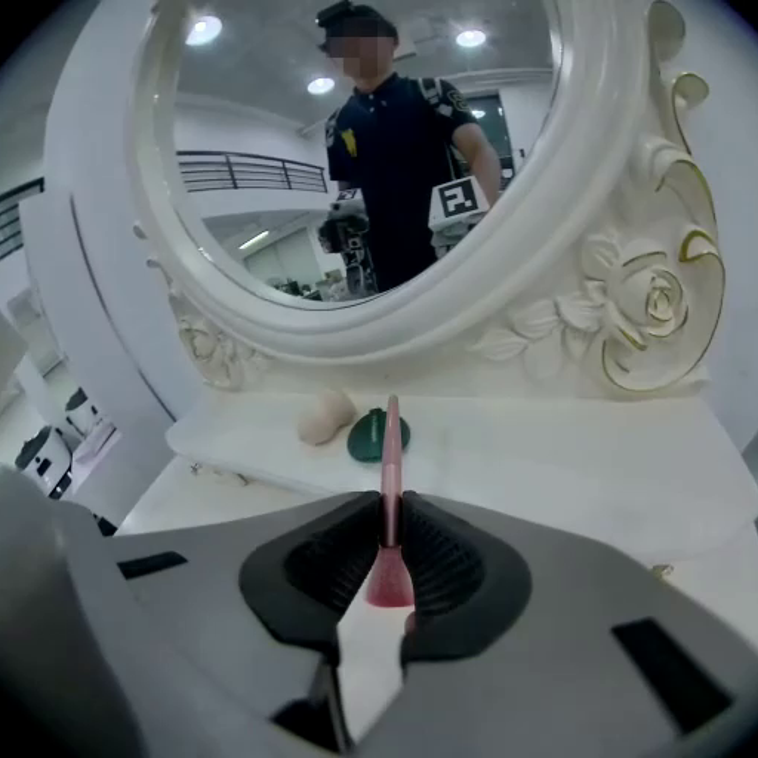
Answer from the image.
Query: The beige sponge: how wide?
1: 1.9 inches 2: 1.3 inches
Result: 2
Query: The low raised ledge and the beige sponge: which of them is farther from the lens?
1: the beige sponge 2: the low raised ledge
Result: 1
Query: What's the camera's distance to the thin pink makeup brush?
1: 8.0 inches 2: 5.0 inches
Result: 2
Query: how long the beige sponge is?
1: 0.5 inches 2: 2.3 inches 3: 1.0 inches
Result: 2
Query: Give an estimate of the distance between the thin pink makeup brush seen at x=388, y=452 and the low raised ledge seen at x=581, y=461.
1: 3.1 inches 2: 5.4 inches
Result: 2
